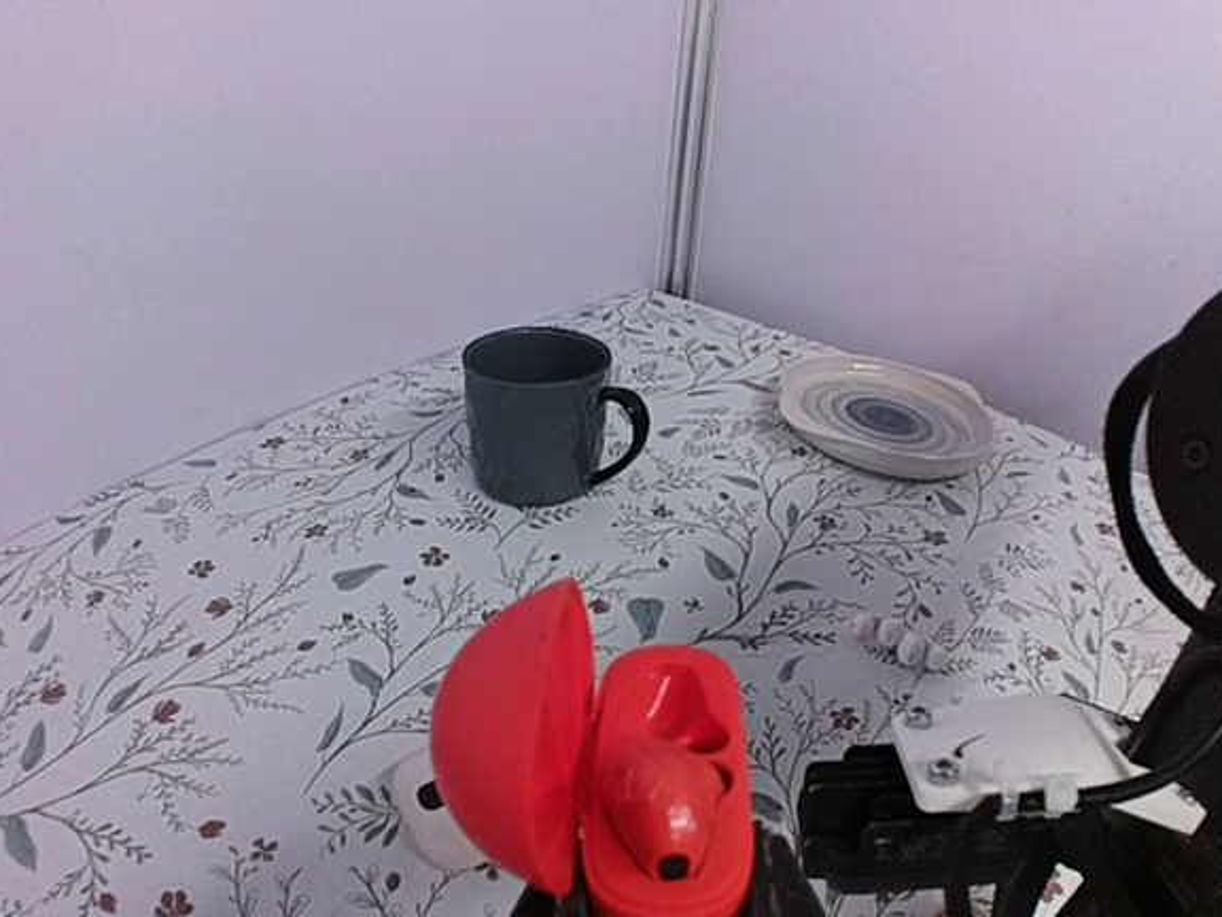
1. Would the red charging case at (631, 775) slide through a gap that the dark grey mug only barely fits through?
Yes.
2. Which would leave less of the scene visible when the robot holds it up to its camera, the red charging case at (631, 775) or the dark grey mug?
The dark grey mug.
